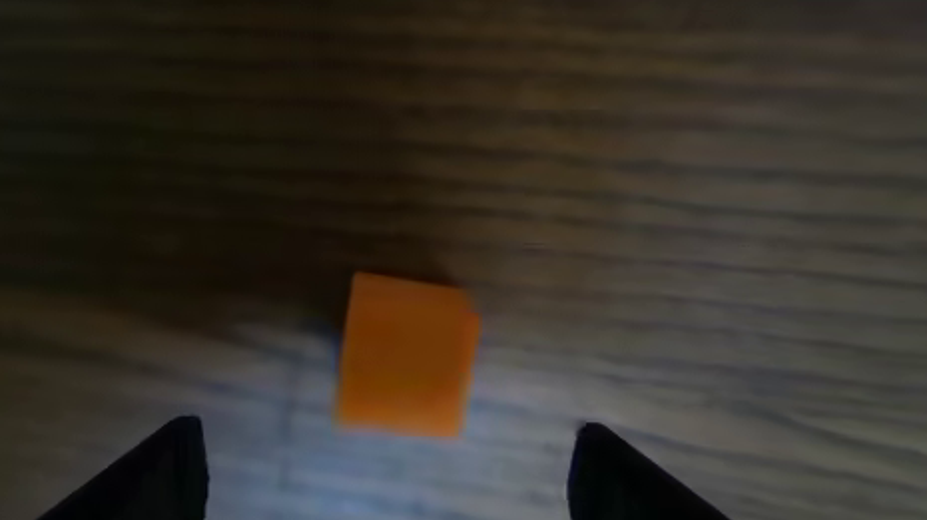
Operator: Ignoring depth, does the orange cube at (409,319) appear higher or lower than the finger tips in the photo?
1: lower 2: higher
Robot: 2
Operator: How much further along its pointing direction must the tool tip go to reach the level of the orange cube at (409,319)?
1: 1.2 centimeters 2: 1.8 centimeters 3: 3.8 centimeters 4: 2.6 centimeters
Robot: 3
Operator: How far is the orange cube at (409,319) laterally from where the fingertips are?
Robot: Right 0.4 centimeters
